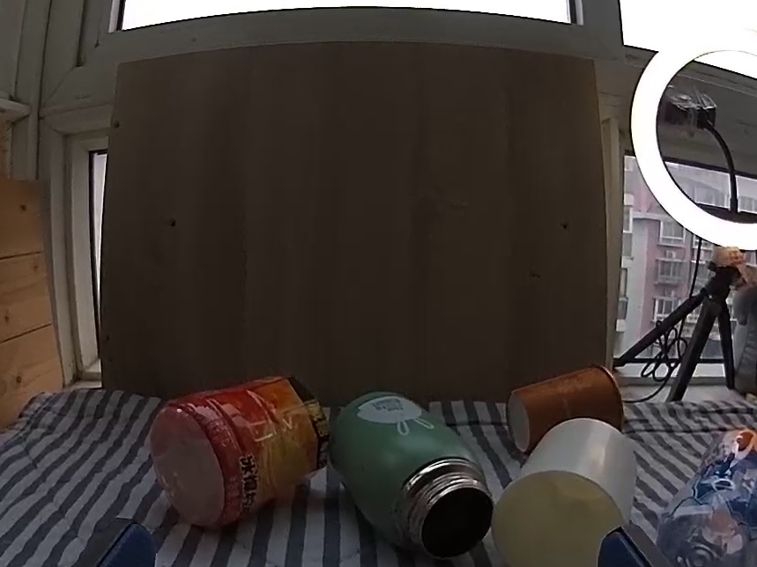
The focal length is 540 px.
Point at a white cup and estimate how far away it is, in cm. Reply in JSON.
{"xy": [567, 502], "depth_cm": 25.7}
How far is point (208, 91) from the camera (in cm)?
51.9
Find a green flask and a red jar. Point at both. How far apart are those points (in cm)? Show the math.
Green flask: at (406, 467), depth ≈ 29.5 cm
Red jar: at (239, 449), depth ≈ 30.6 cm
Offset in the image plane ≈ 9.7 cm
Depth offset = 30.6 - 29.5 = 1.1 cm
Straight-line distance = √(offset in the image plane² + depth offset²) = √(9.7² + 1.1²) = 9.8 cm
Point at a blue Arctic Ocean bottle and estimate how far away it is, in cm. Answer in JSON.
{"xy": [717, 508], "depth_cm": 23.2}
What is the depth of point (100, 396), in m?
0.510
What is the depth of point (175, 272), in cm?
54.0
